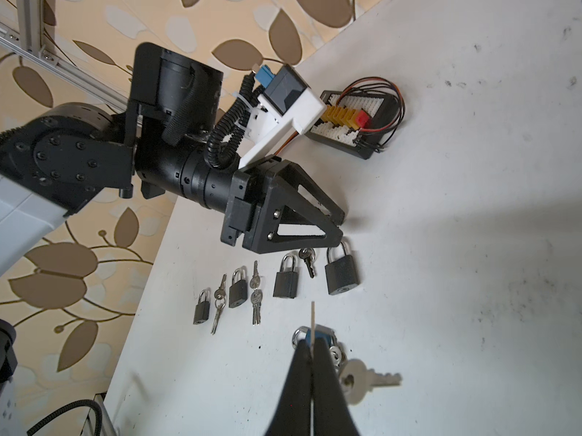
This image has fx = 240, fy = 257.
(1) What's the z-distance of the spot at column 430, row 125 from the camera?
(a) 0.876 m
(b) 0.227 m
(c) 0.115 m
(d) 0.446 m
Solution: b
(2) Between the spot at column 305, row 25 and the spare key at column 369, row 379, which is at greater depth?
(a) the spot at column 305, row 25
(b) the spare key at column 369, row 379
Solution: a
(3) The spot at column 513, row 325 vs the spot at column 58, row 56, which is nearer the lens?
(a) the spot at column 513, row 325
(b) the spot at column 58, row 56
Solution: a
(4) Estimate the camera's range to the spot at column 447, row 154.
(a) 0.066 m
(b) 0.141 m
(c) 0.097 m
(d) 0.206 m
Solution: d
